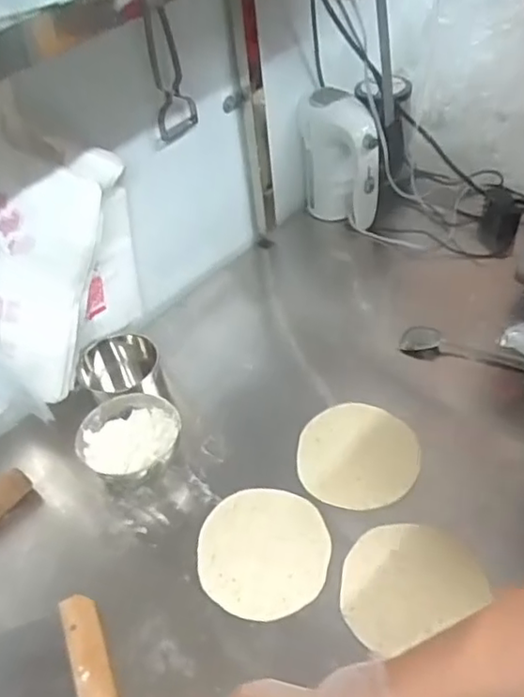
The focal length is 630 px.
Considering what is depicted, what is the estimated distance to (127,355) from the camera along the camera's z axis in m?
0.802

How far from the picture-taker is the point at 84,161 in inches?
25.60

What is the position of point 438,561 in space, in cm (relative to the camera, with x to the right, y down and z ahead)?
(16.6, 20.1, 58.2)

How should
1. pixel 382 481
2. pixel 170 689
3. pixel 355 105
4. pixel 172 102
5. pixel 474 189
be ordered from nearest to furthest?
pixel 170 689, pixel 382 481, pixel 172 102, pixel 355 105, pixel 474 189

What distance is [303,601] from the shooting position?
57.0 cm

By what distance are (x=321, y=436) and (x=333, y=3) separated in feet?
1.769

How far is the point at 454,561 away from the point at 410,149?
0.633m

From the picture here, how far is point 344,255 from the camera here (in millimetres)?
985

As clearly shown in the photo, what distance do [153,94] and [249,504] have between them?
1.561 ft

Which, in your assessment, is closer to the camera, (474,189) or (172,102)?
(172,102)

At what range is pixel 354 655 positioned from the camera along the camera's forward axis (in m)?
0.527

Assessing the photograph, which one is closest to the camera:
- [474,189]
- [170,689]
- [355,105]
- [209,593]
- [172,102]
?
[170,689]

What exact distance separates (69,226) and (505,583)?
0.539 m

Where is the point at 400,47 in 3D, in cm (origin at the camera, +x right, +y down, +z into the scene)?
(22.8, -49.3, 107.5)

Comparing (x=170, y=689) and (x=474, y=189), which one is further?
(x=474, y=189)

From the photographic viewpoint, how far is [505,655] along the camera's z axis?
35.0 centimetres

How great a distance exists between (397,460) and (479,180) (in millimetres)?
532

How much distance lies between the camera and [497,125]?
3.242ft

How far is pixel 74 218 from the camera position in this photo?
0.648m

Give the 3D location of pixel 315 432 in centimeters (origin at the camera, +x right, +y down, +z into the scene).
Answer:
(6.1, 9.5, 70.2)

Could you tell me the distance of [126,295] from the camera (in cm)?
80.3

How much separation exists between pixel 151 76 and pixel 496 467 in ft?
1.862

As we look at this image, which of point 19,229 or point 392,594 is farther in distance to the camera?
point 19,229
